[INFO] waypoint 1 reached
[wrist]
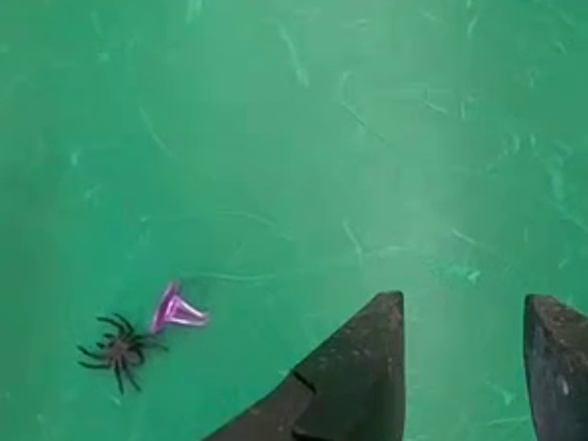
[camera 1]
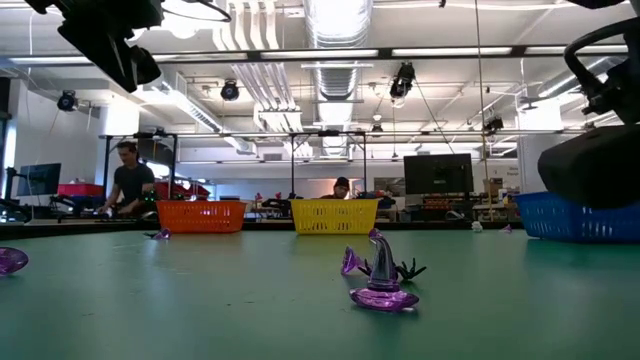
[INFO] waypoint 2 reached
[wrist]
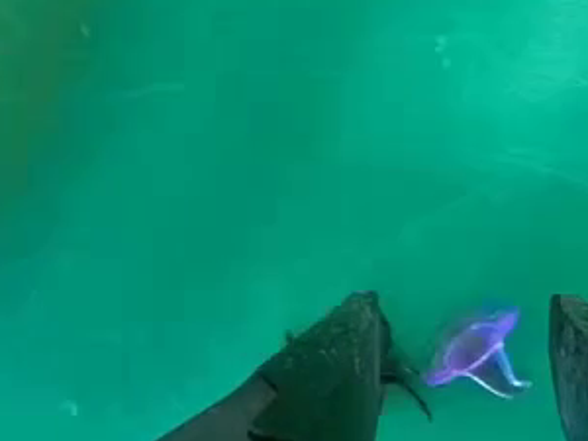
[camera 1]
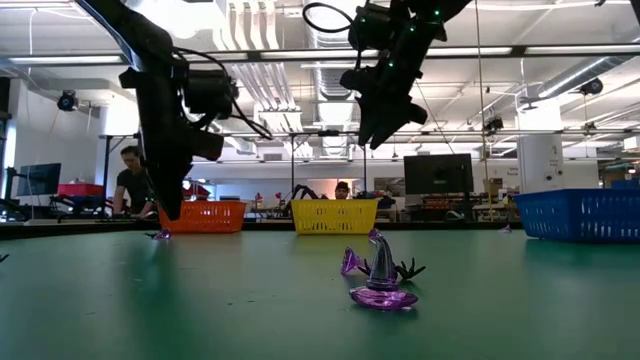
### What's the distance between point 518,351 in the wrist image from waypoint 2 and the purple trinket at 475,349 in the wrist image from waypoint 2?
10 mm

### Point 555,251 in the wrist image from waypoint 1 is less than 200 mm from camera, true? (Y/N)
N

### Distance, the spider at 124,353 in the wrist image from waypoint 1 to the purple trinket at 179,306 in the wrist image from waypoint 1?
29 mm

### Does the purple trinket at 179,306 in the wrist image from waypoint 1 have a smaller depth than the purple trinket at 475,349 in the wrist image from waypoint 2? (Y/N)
N

